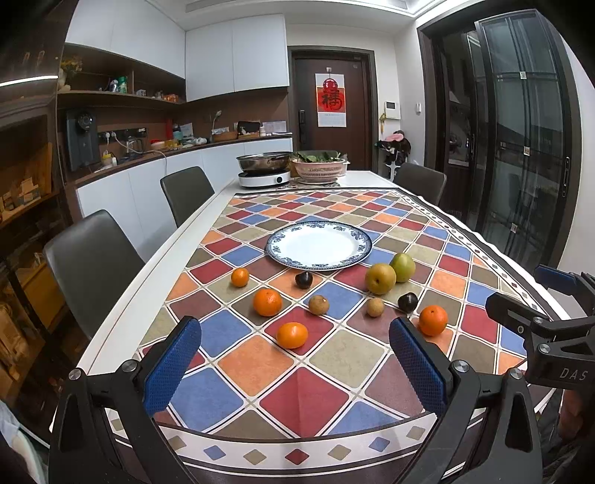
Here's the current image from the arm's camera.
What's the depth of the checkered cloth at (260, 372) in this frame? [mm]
About 232 millimeters.
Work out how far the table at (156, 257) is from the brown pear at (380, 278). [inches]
About 19.5 inches.
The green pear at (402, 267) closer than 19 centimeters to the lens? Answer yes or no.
No.
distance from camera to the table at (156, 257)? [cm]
About 48.5 centimeters.
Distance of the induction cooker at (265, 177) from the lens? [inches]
About 37.6 inches.
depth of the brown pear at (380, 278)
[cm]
About 31.6 centimeters.
